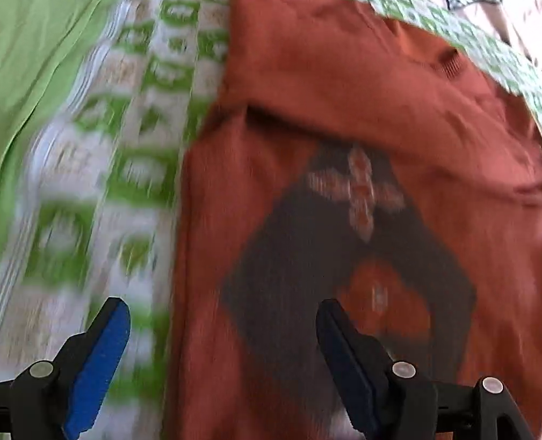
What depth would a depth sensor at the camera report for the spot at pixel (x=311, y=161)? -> Measured from the camera, the spot at pixel (x=311, y=161) is 197 mm away.
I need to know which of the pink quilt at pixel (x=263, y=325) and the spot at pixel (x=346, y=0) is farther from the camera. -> I can't find the pink quilt in this picture.
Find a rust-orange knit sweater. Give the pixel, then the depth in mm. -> (x=390, y=136), 230 mm
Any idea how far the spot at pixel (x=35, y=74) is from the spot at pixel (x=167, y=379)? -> A straight line from the spot at pixel (x=35, y=74) to the spot at pixel (x=167, y=379) would be 233 mm long.
